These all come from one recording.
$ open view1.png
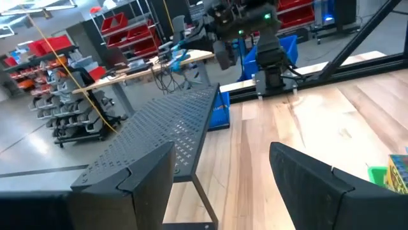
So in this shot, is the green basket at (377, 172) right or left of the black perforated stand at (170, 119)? Right
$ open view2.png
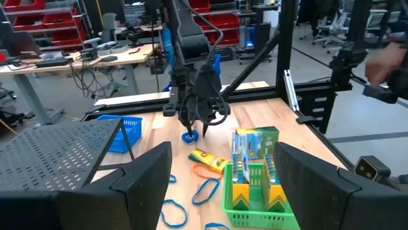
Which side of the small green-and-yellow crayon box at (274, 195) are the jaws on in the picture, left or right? Left
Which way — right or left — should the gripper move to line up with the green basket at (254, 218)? Right
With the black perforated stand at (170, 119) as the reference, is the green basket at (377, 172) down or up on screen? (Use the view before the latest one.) Down
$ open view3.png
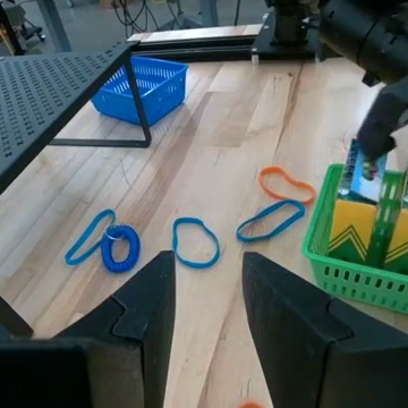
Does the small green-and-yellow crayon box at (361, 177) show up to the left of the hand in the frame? Nope
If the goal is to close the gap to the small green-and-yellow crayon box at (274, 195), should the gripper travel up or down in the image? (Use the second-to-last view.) Down
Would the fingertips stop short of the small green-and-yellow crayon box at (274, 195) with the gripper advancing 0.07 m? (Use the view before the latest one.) Yep
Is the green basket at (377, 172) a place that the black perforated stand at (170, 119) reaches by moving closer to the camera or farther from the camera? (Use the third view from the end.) Closer
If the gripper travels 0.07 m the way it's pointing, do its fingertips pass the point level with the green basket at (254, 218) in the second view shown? Nope
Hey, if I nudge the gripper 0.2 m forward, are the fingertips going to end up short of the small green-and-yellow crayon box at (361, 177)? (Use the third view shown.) Nope
